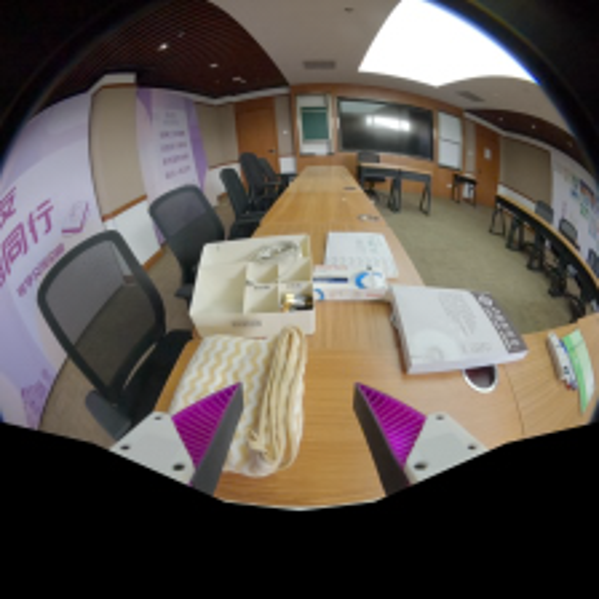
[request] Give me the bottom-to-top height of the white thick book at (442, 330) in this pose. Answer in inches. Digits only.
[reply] 1.2
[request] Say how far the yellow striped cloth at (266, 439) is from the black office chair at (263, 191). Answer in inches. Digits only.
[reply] 93.2
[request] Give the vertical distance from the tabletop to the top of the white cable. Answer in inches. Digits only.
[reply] 4.2
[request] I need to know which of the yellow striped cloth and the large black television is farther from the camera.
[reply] large black television
